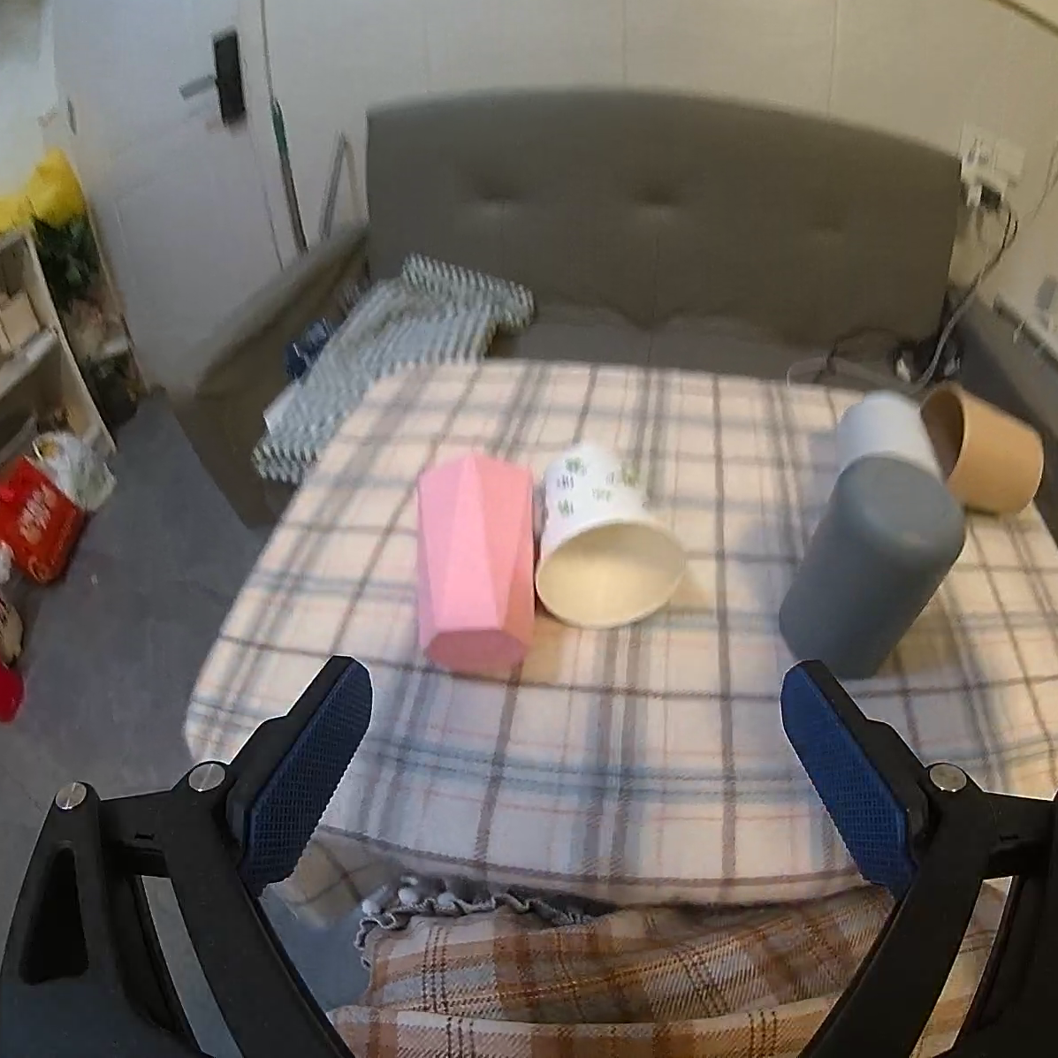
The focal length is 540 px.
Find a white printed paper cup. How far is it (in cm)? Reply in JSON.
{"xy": [612, 565], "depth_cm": 27.9}
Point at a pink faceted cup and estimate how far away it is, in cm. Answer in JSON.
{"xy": [474, 501], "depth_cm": 25.9}
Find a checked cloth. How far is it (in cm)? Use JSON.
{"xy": [631, 768], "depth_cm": 22.5}
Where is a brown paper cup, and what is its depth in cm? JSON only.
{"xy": [990, 453], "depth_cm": 29.3}
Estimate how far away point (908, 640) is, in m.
0.267
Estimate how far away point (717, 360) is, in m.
0.879
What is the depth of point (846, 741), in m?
0.080
